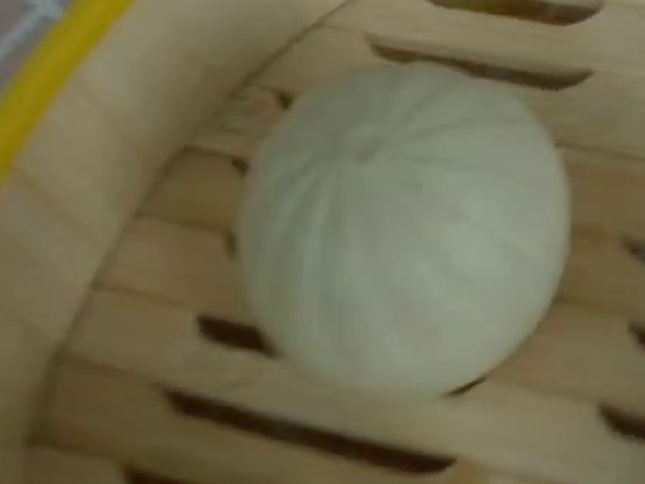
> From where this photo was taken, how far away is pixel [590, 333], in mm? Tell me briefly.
Looking through the camera, pixel [590, 333] is about 212 mm away.
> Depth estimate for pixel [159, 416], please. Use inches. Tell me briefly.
The camera is separated from pixel [159, 416] by 9.0 in.
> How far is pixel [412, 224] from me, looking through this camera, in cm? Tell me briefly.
The distance from the camera to pixel [412, 224] is 19.9 cm.
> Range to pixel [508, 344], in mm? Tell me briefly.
The estimated depth of pixel [508, 344] from the camera is 211 mm.
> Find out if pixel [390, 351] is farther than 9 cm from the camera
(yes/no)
yes
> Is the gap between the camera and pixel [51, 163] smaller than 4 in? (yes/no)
no
